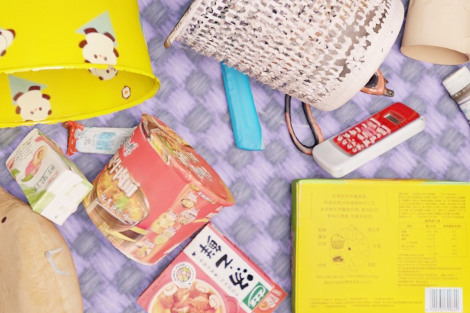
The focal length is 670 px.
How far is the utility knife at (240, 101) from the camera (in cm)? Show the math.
Edge pixels: (232, 66), (249, 151)
Real size parallel to the image plane ≈ 10.3 cm
Size in pixels = √((249 − 232)² + (151 − 66)²) = 87 px
Depth = focal length × real size / size in pixels = 670 × 10.3 / 87 = 79.3 cm
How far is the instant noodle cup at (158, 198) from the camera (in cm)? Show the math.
Edge pixels: (142, 115), (232, 205)
Real size parallel to the image plane ≈ 13.7 cm
Size in pixels = √((232 − 142)² + (205 − 115)²) = 127 px
Depth = focal length × real size / size in pixels = 670 × 13.7 / 127 = 72.3 cm
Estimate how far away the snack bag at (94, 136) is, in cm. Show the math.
Edge pixels: (66, 129), (134, 128)
Real size parallel to the image plane ≈ 7.8 cm
Size in pixels = √((134 − 66)² + (129 − 128)²) = 68 px
Depth = focal length × real size / size in pixels = 670 × 7.8 / 68 = 76.9 cm
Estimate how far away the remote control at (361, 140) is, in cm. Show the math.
Edge pixels: (320, 166), (418, 112)
Real size parallel to the image plane ≈ 13.0 cm
Size in pixels = √((418 − 320)² + (166 − 112)²) = 112 px
Depth = focal length × real size / size in pixels = 670 × 13.0 / 112 = 77.8 cm
